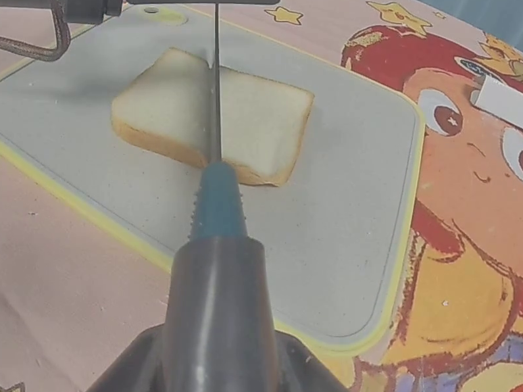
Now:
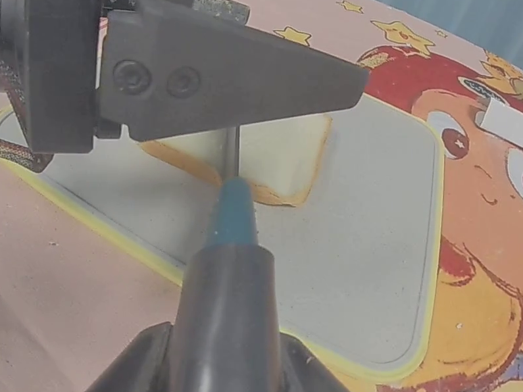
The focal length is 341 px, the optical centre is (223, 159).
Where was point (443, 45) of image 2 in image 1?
[440, 26]
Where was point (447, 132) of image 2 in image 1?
[439, 109]
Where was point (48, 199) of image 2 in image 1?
[29, 176]
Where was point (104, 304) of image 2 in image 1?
[79, 271]
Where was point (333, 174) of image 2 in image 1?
[317, 148]
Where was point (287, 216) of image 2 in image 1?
[268, 195]
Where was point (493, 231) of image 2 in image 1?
[484, 209]
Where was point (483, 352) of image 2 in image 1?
[471, 332]
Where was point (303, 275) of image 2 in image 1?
[281, 246]
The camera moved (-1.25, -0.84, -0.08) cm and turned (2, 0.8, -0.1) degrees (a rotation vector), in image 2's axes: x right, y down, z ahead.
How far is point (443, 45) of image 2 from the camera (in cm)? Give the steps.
Match in image 1: (440, 26)
Lens distortion: too large to triangulate
Estimated depth: about 38.4 cm
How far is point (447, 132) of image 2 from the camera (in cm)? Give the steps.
Match in image 1: (439, 109)
Lens distortion: too large to triangulate
Estimated depth: about 24.6 cm
